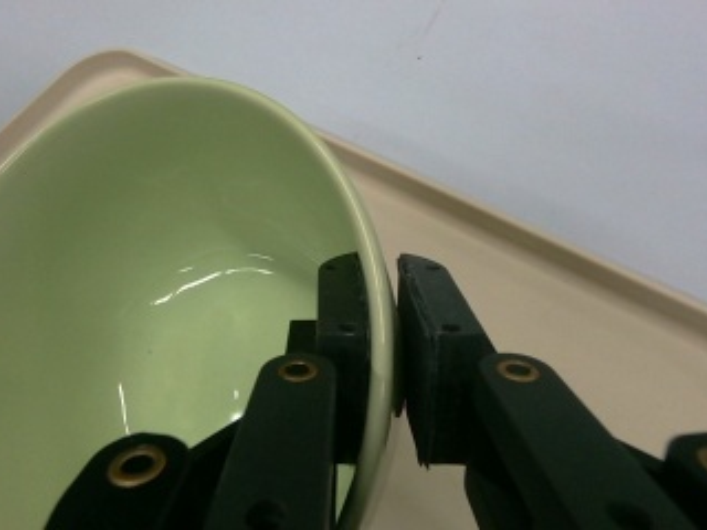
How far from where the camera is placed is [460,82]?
0.772 feet

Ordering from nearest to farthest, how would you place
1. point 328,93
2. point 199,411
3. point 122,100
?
point 122,100 < point 199,411 < point 328,93

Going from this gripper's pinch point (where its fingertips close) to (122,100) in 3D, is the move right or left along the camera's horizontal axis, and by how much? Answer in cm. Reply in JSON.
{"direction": "left", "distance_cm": 6.3}

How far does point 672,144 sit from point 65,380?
0.822ft

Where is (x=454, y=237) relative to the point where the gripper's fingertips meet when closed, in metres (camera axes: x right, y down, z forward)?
(0.036, -0.018, 0.084)

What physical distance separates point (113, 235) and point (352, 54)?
0.530 feet

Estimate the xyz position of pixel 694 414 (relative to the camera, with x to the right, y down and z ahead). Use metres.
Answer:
(0.108, 0.047, 0.155)

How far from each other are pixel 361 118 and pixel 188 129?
12.2cm

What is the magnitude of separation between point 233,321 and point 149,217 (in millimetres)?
47

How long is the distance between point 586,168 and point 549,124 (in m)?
0.028

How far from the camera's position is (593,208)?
0.638ft

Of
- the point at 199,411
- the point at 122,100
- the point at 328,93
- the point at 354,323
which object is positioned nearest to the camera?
the point at 354,323

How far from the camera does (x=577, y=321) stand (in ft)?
0.571

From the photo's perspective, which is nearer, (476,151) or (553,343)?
(553,343)

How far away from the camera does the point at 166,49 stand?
287 mm

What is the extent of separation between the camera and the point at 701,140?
0.200 m

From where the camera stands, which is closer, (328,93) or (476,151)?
(476,151)

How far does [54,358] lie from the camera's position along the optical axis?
0.161 metres

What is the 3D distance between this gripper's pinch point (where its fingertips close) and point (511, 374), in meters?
0.047

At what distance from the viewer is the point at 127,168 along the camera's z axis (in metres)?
0.147

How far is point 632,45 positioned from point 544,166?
0.266 feet

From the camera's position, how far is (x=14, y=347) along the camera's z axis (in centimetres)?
15.3

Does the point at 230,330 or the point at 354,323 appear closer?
the point at 354,323

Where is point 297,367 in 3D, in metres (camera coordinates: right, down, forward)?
(-0.008, 0.015, 0.071)

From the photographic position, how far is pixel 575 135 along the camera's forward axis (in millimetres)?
211

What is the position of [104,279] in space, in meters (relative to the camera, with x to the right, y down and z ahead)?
(-0.089, 0.005, 0.169)

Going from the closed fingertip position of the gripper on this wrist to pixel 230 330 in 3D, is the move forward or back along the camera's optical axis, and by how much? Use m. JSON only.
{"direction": "forward", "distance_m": 0.059}
